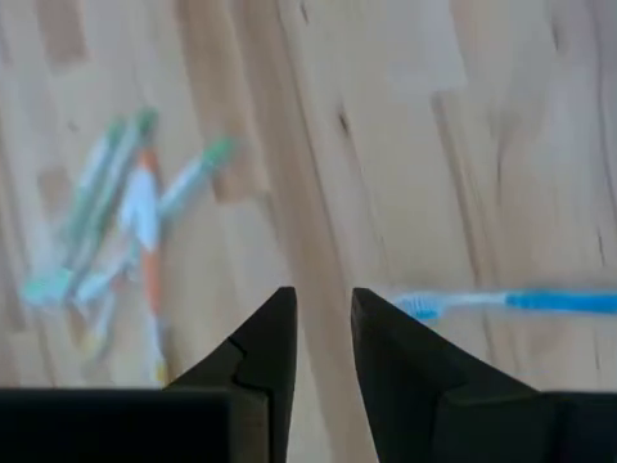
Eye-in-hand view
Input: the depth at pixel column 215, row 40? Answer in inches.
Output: 11.2 in or so.
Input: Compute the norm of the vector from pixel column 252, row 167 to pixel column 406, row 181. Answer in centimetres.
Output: Best guess: 10.3 cm.
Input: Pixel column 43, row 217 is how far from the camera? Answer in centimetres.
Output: I'd estimate 35.6 cm.
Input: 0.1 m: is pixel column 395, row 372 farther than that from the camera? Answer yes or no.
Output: No
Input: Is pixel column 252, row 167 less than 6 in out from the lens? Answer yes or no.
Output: No
